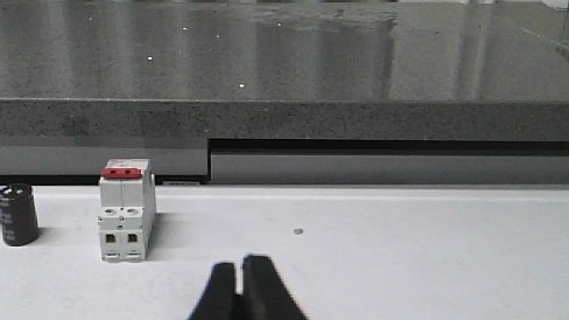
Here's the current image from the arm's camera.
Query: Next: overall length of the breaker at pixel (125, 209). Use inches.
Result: 3 inches
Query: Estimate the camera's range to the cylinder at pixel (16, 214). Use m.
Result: 0.48 meters
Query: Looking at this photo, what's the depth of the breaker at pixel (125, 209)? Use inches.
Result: 18 inches
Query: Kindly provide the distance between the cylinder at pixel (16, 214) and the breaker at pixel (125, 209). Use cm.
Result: 10 centimeters
